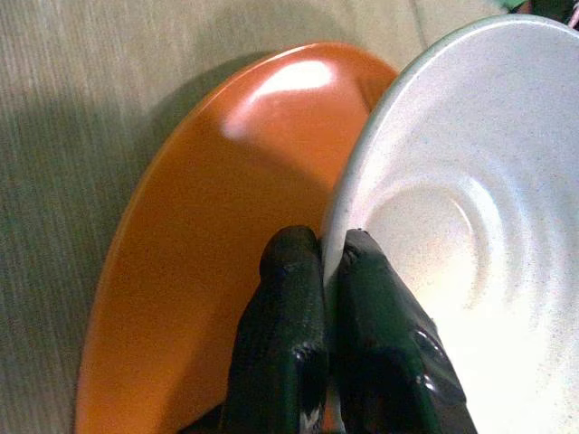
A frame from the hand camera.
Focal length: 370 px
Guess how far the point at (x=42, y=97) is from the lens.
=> 112 mm.
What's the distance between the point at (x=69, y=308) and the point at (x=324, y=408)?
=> 79 mm.
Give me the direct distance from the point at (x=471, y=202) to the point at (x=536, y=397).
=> 84 mm.
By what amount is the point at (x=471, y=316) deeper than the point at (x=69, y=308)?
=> 51 mm.
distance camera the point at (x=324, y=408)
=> 65 mm.
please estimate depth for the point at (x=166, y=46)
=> 144 mm.
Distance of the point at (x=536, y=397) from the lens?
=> 151 mm.
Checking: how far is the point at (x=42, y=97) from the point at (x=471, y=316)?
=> 175 mm.
